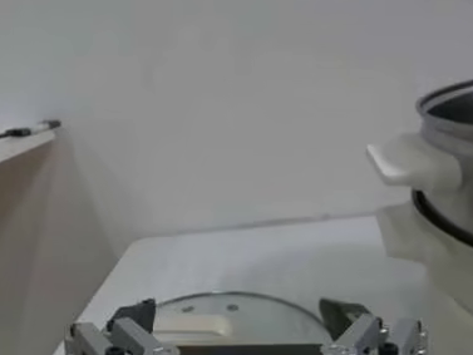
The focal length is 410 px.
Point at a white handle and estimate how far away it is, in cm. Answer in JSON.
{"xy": [409, 163], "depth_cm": 27.0}
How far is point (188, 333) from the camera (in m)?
0.37
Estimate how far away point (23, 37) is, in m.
0.65
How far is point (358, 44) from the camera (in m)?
0.57
